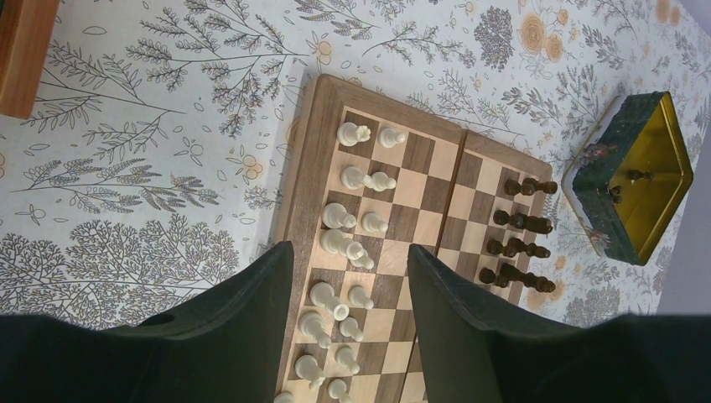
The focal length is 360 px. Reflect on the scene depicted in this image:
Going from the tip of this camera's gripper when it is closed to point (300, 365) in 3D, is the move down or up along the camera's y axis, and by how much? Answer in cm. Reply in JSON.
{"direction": "down", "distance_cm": 10.6}

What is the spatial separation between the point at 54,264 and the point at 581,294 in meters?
0.600

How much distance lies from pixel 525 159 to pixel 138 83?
1.154 ft

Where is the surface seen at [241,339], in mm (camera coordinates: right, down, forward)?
(-27, 31, 82)

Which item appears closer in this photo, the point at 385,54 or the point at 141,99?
the point at 141,99

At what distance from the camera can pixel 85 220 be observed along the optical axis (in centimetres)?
22.4

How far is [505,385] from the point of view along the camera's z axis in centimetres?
5.7

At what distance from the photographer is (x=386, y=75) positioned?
31.3cm

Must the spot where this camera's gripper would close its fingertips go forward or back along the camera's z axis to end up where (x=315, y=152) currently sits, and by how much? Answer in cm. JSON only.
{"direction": "forward", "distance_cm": 11.6}

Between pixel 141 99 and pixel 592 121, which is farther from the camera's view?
pixel 592 121

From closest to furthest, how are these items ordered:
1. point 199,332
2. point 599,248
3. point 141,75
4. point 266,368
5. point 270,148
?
point 199,332 < point 266,368 < point 141,75 < point 270,148 < point 599,248

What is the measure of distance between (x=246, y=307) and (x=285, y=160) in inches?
8.12

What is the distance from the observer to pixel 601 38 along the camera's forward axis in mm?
456

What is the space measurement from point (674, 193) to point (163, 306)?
2.159 feet

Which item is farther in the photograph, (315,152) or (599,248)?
(599,248)

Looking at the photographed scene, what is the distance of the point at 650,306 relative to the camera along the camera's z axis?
0.636 metres

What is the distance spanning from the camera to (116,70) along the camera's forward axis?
0.221m

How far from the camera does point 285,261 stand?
0.133m

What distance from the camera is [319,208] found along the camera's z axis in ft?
0.895

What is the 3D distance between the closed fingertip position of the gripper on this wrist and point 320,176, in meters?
0.129

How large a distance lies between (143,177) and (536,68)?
0.406 m

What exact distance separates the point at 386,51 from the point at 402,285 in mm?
204

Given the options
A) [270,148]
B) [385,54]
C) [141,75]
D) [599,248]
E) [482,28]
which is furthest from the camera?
[599,248]

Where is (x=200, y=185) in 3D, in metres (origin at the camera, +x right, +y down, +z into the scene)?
(-0.111, -0.014, 0.254)

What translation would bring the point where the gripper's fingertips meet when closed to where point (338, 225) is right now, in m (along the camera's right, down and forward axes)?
(-0.012, -0.004, 0.122)

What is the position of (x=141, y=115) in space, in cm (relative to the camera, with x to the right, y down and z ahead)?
(-13.9, -5.8, 23.0)

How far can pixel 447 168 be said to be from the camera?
0.326 m
